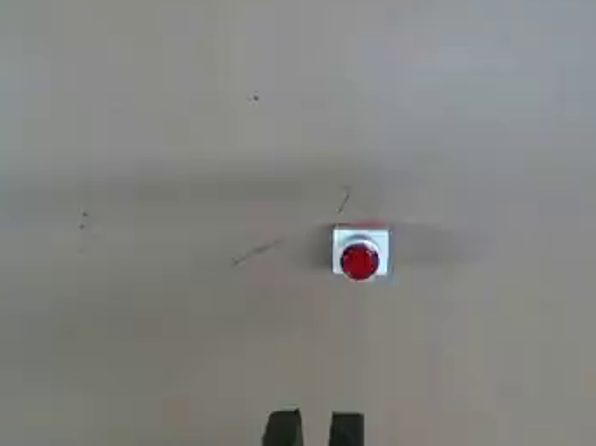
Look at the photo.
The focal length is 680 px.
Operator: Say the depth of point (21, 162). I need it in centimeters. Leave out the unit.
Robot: 52.0
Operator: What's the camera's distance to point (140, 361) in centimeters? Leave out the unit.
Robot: 53.3
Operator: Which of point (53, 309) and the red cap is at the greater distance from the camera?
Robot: point (53, 309)
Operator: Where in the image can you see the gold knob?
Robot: Not in the image
